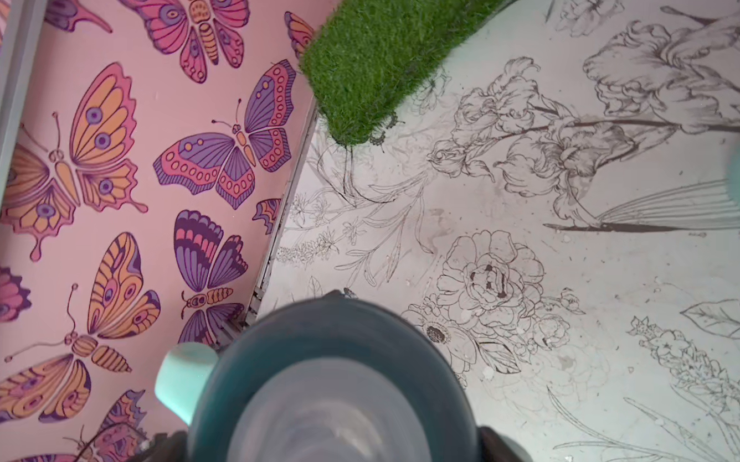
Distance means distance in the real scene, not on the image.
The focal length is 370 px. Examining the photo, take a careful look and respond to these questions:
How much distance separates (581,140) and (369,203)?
253 millimetres

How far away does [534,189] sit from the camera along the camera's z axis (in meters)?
0.397

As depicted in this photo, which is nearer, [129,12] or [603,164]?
[603,164]

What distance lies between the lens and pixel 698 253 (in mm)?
316

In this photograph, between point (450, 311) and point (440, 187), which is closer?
point (450, 311)

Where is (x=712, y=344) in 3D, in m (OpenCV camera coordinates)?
(0.248, 0.079, 0.302)

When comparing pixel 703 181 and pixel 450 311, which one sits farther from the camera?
pixel 450 311

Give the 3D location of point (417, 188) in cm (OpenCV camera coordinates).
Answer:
(5.7, -5.0, 48.4)

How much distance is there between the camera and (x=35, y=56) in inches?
15.59

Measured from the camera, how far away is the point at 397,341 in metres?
0.088

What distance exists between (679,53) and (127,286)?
0.718m

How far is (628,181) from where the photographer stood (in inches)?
13.81

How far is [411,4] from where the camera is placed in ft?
1.595

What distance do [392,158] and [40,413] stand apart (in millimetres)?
644

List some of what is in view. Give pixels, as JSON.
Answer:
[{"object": "darker teal collar", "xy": [325, 340]}]

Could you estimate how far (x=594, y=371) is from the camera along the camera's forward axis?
0.341 metres

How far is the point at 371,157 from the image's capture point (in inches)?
21.30

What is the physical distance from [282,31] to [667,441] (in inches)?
27.17
